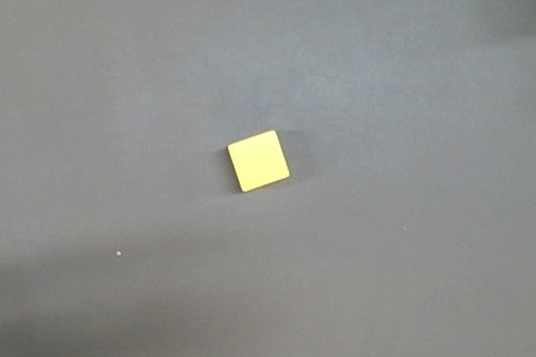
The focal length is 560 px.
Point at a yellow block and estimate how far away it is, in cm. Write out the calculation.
Location: (260, 163)
Endpoints: (251, 138), (267, 185)
Span in pixels = √((267 − 251)² + (185 − 138)²) = 50 px
Real span ≈ 4.9 cm
Distance from the camera = focal length × real span / span in pixels = 560 × 4.9 / 50 = 54.9 cm
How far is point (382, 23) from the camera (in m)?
0.579
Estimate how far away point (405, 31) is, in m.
0.580
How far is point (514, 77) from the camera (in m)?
0.582
